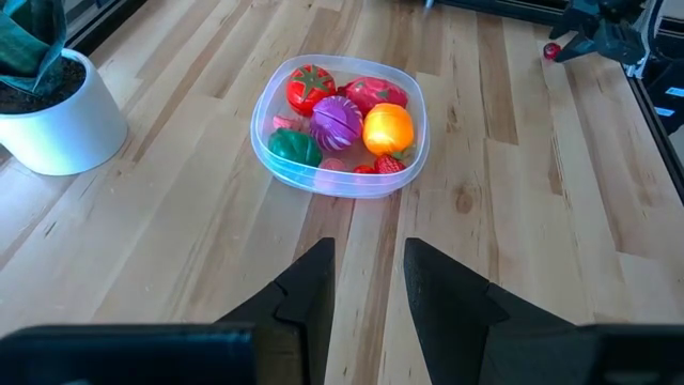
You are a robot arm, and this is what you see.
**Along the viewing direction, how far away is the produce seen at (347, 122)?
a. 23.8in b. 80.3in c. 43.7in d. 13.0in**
d

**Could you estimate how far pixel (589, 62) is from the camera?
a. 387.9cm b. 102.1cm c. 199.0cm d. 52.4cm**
d

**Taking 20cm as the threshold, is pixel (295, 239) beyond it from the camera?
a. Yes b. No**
a

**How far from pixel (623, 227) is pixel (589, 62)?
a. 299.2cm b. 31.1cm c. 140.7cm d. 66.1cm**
b

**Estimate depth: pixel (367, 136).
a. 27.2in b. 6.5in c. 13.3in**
c

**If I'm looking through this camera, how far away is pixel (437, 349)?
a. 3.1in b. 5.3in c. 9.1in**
a

